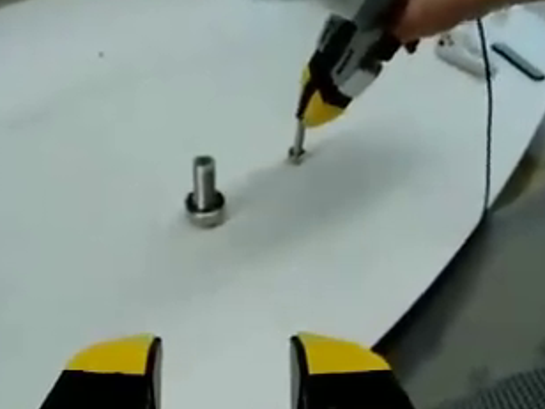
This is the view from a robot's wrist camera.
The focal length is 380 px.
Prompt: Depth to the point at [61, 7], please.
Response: 75.1 cm

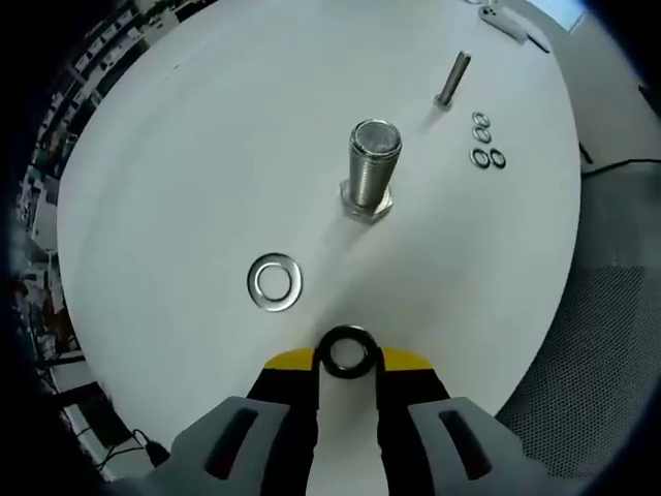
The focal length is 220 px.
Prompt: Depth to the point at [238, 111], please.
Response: 15.3 cm

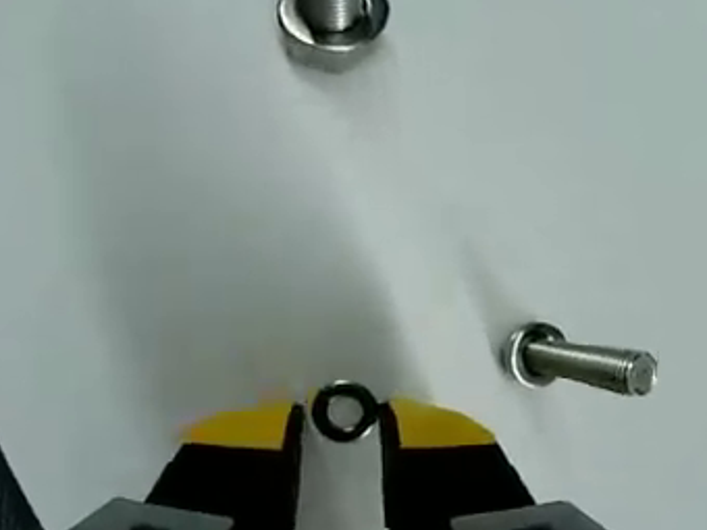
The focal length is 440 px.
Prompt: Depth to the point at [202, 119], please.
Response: 13.5 cm

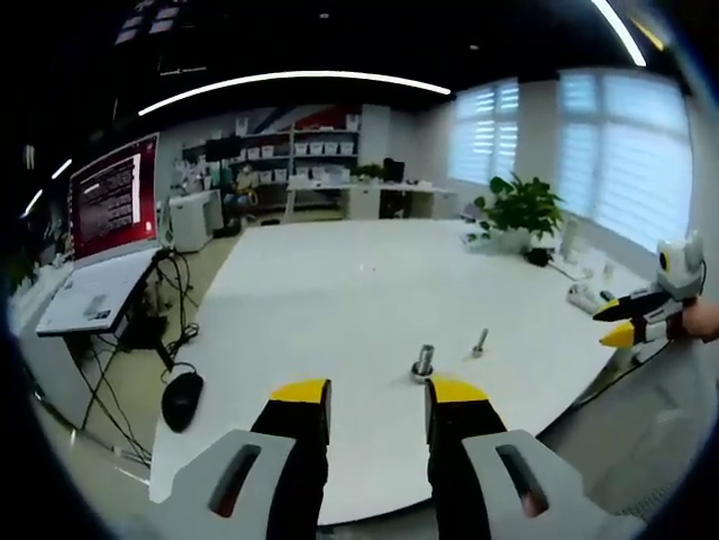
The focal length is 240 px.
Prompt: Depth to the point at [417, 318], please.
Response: 50.7 cm

